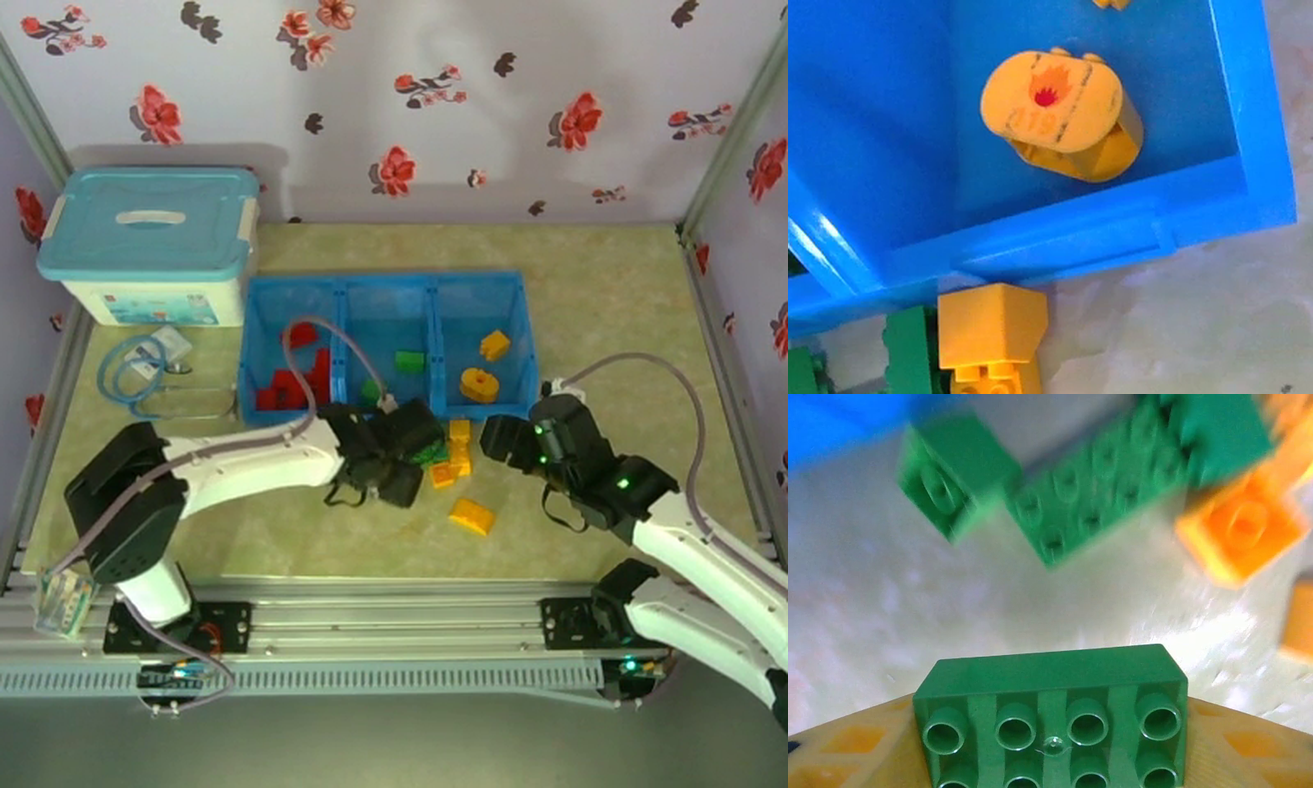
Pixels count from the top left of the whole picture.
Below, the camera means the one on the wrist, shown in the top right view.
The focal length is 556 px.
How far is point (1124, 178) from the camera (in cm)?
23.2
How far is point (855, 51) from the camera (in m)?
0.213
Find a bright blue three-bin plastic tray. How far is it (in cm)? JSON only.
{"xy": [1057, 239], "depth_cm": 18.3}
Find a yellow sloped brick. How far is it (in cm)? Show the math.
Pixel: (993, 328)
Edges: (938, 329), (1049, 320)
Span in the image = √((1049 - 938)² + (329 - 320)²) = 111 px
True span ≈ 4.4 cm
Depth = focal length · true span / span in the image = 556 · 4.4 / 111 = 22.0 cm
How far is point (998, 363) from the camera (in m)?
0.203
